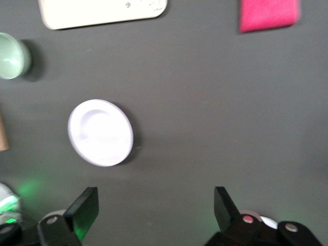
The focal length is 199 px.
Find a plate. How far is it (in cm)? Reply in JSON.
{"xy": [100, 133], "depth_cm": 64.6}
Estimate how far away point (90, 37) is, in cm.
57.9
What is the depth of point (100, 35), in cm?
57.0
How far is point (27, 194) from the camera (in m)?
0.831
